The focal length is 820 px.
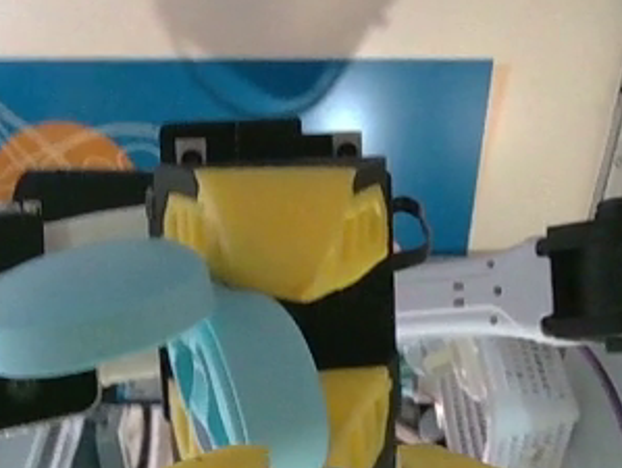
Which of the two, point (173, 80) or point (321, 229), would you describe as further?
point (173, 80)

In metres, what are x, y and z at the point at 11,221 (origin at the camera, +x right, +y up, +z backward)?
(-0.082, 0.004, -0.226)

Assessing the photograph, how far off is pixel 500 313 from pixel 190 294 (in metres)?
0.38

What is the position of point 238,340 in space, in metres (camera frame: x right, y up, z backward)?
(-0.012, -0.018, -0.139)

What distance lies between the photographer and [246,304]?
0.15m

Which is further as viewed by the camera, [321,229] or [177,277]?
[321,229]

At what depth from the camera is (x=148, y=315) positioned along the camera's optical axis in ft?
0.42

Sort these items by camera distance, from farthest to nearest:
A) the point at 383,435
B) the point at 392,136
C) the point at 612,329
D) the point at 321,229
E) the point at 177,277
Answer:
the point at 392,136 > the point at 612,329 > the point at 383,435 > the point at 321,229 > the point at 177,277

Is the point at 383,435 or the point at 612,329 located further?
the point at 612,329

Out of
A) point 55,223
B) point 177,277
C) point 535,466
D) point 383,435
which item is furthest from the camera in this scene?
point 535,466

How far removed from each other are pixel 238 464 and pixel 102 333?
48 millimetres

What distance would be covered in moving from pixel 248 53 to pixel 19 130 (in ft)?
0.78

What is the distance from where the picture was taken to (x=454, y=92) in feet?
2.48

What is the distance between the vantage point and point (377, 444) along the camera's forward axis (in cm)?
18.4

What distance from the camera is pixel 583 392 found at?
2.860ft

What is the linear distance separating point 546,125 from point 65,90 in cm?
45.6

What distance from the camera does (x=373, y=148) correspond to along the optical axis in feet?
2.61

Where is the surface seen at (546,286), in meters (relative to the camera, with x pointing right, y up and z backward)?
(0.137, -0.030, -0.478)

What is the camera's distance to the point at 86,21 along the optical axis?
715mm

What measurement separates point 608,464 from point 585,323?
415 millimetres

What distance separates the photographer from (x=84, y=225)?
0.801 feet

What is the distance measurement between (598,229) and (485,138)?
1.118 feet

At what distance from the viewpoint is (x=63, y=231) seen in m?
0.24
